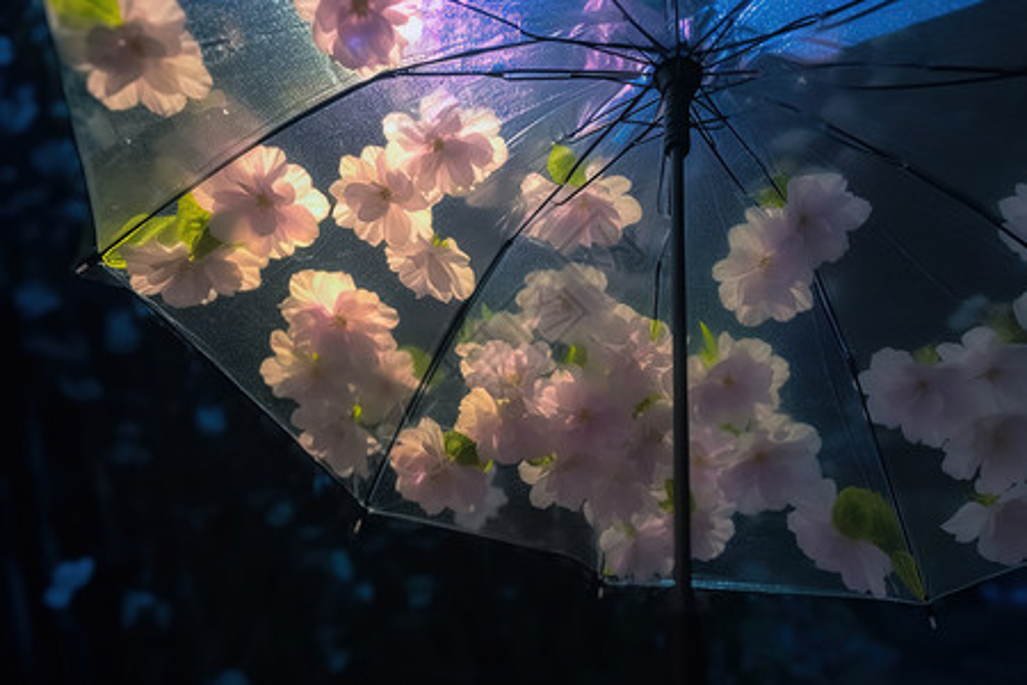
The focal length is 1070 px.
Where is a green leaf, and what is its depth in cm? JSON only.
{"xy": [138, 236], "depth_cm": 84.8}
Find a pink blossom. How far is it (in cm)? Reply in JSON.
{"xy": [190, 272], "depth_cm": 87.0}
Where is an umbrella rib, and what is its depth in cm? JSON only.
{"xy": [295, 119], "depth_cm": 85.0}
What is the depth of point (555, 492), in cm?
94.7
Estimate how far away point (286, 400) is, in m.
0.935
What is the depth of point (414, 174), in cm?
88.2
